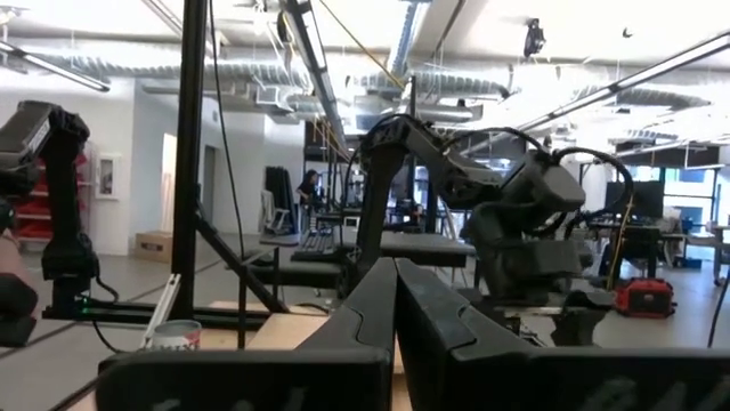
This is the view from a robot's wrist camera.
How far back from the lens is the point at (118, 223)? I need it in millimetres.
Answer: Along the camera's viewing axis, the point at (118, 223) is 5393 millimetres out.
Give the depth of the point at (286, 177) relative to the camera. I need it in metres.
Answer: In this image, the depth of the point at (286, 177) is roughly 5.493 metres.
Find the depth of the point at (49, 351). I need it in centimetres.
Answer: The camera sees the point at (49, 351) at a depth of 234.8 centimetres.
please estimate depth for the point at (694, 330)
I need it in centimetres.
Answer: Looking through the camera, the point at (694, 330) is about 349.9 centimetres away.
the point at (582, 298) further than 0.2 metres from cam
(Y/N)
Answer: Y
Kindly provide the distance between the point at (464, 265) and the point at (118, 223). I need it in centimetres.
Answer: distance from the point at (464, 265) to the point at (118, 223) is roughly 574.5 centimetres
